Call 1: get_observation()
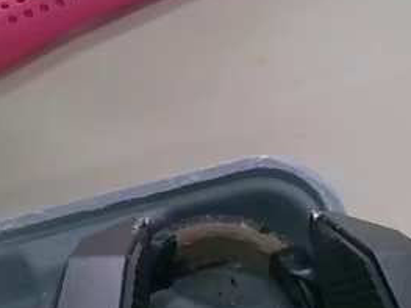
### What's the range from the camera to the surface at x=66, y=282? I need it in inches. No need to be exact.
3 in

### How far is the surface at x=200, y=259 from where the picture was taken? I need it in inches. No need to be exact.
5 in

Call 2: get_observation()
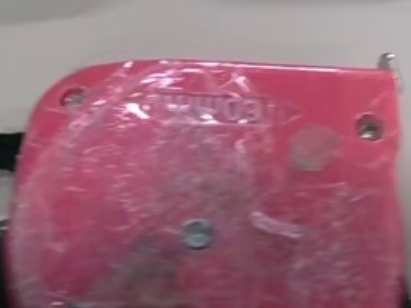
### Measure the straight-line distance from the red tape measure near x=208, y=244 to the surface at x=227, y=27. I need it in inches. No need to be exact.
2 in

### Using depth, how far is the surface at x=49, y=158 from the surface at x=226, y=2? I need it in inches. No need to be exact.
2 in

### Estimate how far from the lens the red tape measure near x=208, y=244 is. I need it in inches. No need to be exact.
3 in

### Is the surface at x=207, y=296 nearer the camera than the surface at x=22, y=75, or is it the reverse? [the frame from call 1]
The surface at x=207, y=296

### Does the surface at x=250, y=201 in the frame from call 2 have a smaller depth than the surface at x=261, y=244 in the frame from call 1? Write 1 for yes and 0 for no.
1

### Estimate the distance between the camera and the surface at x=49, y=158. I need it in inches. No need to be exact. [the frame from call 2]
3 in

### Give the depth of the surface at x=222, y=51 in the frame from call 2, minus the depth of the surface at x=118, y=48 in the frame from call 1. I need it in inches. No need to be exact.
-3 in

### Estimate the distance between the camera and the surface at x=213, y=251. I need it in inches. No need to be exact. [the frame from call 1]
5 in

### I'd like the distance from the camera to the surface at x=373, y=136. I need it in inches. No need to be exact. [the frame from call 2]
4 in

